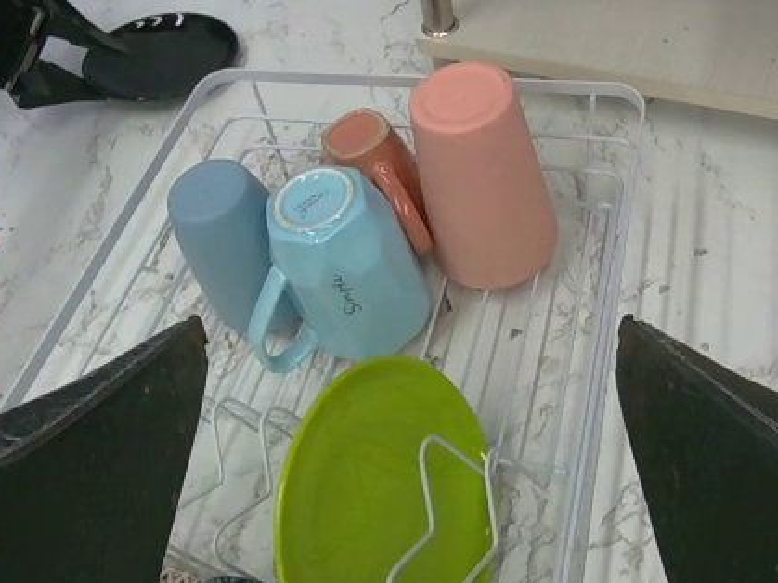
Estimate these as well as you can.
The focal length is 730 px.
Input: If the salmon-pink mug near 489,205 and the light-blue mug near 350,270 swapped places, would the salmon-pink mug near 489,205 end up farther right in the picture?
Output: No
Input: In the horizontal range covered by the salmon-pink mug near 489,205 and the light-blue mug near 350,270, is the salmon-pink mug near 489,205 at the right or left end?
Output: Right
